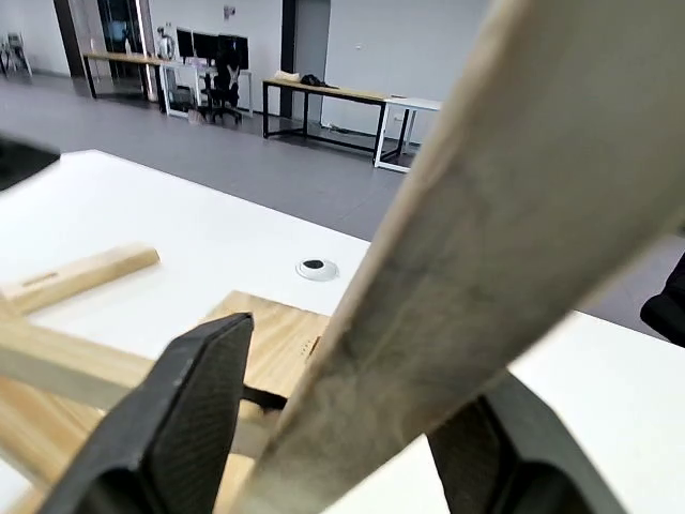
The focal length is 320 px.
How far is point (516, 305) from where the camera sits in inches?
2.00

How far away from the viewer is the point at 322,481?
0.083m

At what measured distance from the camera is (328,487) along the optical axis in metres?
0.085

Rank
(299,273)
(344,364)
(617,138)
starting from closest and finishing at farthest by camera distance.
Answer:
1. (617,138)
2. (344,364)
3. (299,273)

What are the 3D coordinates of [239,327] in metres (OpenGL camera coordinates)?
(-0.026, -0.011, -0.084)

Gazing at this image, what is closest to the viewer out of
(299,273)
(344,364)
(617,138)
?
(617,138)

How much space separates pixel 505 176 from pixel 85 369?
0.134m

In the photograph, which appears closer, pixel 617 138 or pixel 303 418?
pixel 617 138

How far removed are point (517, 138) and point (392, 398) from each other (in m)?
0.049

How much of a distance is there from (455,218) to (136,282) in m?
0.423

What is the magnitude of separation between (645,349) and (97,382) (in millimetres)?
524

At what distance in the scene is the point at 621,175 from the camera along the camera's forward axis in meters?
0.041

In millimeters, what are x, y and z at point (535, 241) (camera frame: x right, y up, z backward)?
(27, 6, -45)

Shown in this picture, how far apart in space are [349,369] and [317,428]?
0.74 inches

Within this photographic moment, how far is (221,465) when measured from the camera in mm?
72

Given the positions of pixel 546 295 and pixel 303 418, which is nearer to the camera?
pixel 546 295

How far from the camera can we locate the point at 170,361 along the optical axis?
0.066 m

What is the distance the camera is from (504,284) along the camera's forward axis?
0.049 meters

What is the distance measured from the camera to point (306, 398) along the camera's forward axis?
7.0 centimetres

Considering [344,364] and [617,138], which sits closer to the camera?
[617,138]

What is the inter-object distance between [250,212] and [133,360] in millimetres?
482

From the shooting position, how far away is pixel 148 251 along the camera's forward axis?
413 millimetres

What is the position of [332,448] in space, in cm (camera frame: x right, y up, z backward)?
(-0.1, -3.8, -7.4)
